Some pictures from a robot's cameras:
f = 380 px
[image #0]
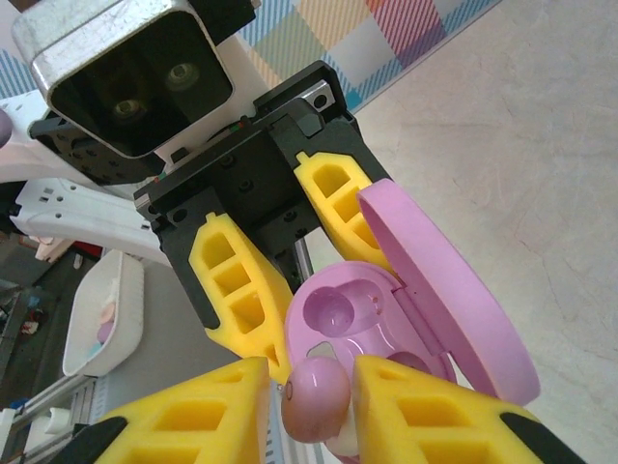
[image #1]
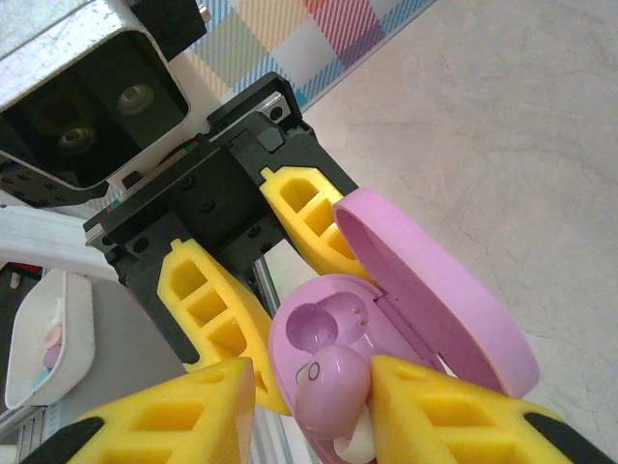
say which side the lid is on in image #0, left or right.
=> Right.
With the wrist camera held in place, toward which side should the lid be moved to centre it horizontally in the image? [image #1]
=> Left.
